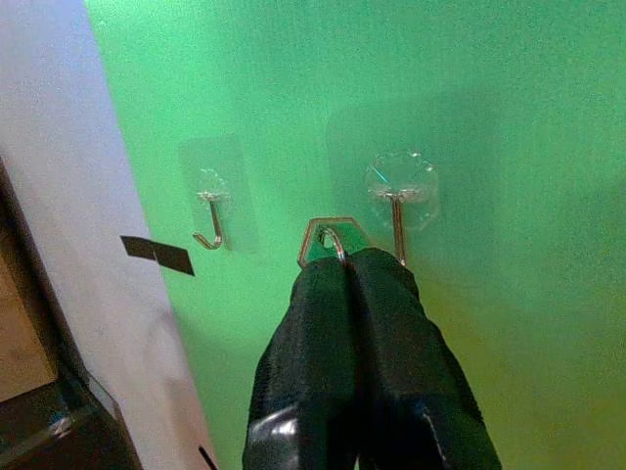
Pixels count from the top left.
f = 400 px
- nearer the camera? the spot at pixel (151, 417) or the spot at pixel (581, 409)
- the spot at pixel (581, 409)
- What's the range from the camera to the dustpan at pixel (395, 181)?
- No dustpan in view, so I can't say.
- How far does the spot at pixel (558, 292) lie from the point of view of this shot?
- 96 millimetres
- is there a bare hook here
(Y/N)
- Y
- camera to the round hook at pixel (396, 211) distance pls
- 121 millimetres
